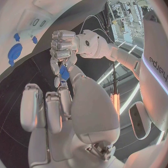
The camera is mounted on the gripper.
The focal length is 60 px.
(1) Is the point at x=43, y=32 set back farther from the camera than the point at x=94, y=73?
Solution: nope
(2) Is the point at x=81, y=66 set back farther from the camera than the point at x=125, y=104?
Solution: nope
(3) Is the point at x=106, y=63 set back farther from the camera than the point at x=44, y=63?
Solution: yep
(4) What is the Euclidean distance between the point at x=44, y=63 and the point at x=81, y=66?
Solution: 0.670 m
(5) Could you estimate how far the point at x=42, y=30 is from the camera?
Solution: 0.161 m
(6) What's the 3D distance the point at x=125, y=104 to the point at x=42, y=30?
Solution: 1.882 m
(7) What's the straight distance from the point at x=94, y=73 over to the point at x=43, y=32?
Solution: 1.182 m
